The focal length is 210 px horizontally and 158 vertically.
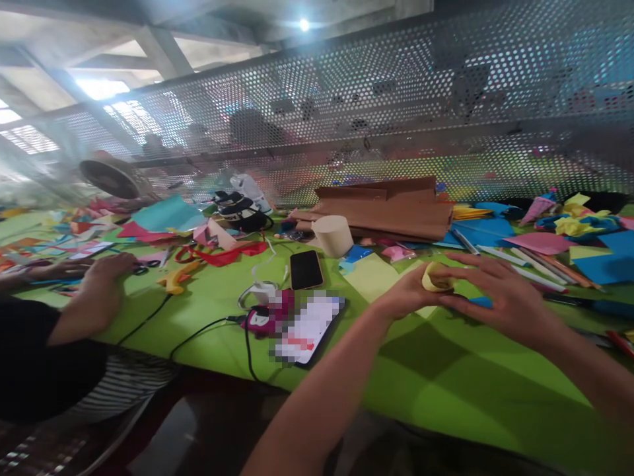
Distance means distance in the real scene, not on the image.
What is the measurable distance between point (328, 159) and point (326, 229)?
124.1 centimetres

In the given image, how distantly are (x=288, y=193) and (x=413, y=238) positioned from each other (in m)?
0.639

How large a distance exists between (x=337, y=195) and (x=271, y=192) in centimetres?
35.0

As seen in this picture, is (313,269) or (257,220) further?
(257,220)

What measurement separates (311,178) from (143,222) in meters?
0.712

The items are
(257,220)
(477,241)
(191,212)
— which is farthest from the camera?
(191,212)

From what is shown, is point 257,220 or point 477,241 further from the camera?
point 257,220

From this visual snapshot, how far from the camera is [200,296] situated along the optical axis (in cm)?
55.1

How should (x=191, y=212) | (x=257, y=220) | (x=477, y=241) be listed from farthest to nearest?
(x=191, y=212), (x=257, y=220), (x=477, y=241)

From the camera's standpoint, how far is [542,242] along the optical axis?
383 millimetres

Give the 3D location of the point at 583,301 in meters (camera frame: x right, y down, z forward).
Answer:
(0.435, 0.139, 0.278)

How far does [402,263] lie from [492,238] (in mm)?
245

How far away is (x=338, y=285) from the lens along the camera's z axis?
0.456 metres

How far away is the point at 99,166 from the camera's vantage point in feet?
2.705

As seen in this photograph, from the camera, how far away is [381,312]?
280mm

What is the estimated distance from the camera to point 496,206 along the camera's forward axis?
508mm

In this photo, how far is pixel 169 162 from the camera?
84.9 cm

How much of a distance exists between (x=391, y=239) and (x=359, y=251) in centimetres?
8.7

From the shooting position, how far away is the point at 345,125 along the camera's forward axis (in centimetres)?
562.6

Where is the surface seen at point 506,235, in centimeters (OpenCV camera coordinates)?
(45.1, -0.8, 43.5)

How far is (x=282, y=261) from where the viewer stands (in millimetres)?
580

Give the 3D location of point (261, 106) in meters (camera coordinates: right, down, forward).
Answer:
(-0.805, -2.601, 3.299)
